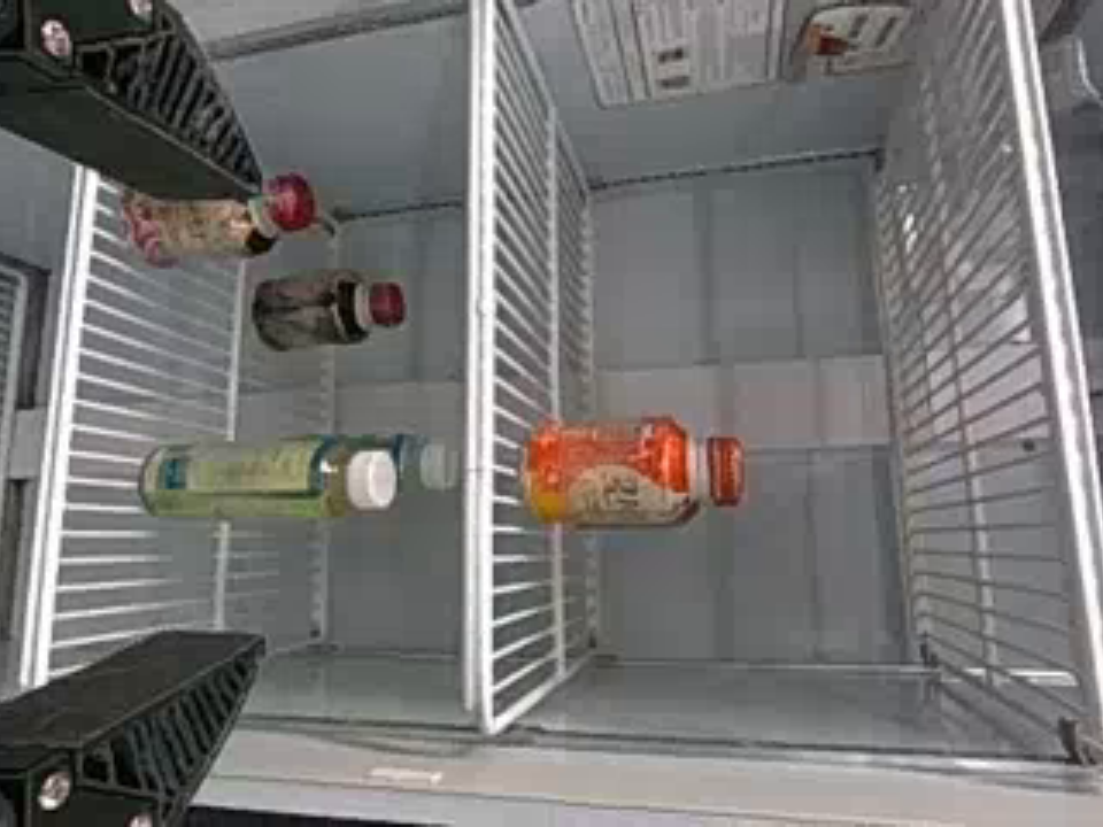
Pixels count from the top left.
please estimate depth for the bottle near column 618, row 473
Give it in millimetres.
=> 443 millimetres
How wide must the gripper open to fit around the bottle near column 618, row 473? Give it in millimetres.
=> 62 millimetres
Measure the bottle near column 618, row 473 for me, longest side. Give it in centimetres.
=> 13.0 centimetres
